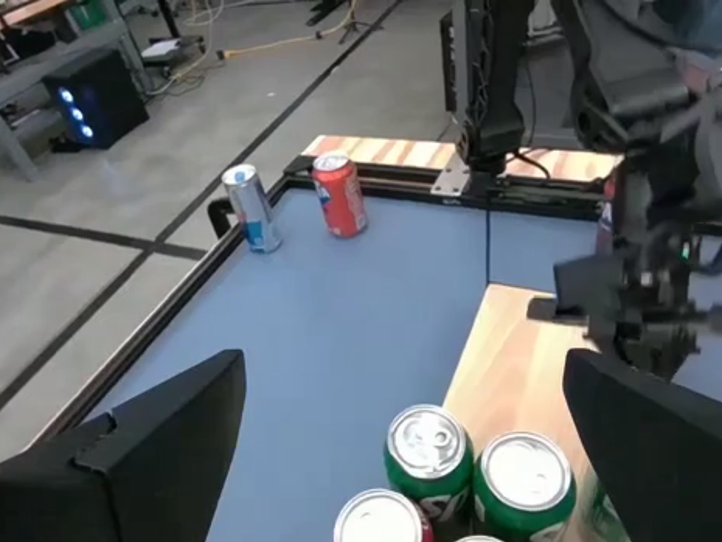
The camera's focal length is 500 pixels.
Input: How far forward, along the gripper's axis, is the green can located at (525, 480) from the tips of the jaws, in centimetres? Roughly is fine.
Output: approximately 16 cm
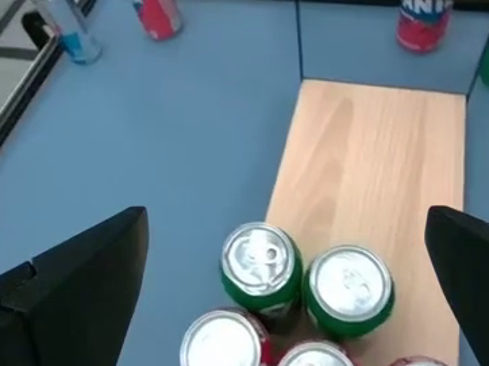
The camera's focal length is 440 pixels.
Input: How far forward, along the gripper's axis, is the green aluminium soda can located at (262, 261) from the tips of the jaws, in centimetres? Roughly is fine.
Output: approximately 17 cm
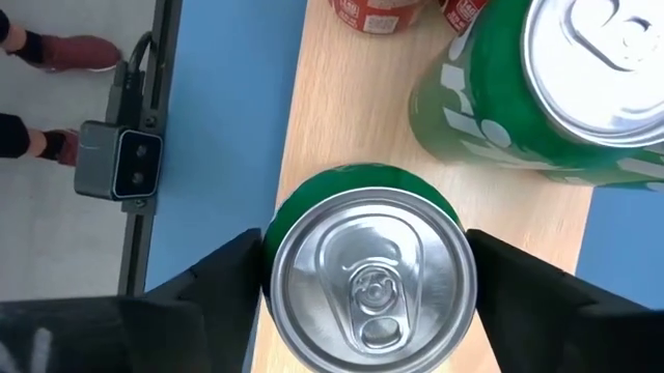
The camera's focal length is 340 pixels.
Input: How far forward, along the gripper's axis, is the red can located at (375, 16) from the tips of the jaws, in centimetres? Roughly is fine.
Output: approximately 9 cm
